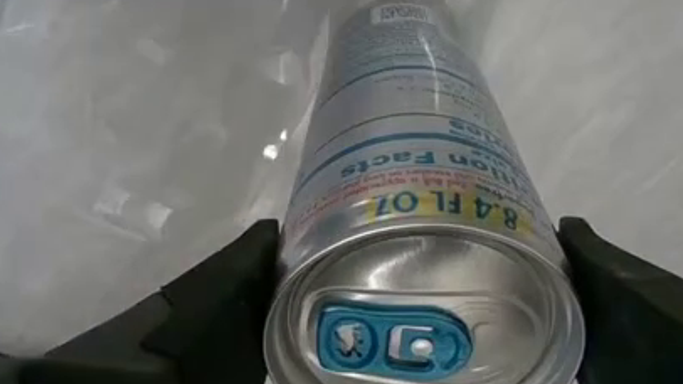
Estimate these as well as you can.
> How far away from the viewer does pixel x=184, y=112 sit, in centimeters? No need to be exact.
22 centimeters.
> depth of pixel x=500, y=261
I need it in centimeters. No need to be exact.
8 centimeters.
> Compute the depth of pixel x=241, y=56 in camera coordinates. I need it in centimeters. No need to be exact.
21 centimeters.
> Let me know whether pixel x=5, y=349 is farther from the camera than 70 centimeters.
No.
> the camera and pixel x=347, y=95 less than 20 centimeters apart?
Yes.
